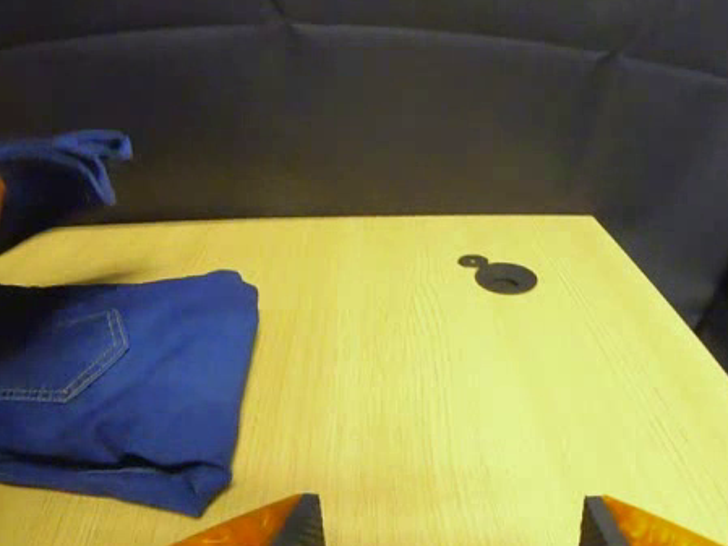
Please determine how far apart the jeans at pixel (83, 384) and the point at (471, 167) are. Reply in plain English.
Straight line: 0.394 meters.
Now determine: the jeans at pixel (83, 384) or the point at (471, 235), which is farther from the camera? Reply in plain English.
the point at (471, 235)
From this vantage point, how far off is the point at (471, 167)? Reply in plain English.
Approximately 0.485 meters.
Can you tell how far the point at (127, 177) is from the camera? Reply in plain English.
Estimated at 0.472 meters.
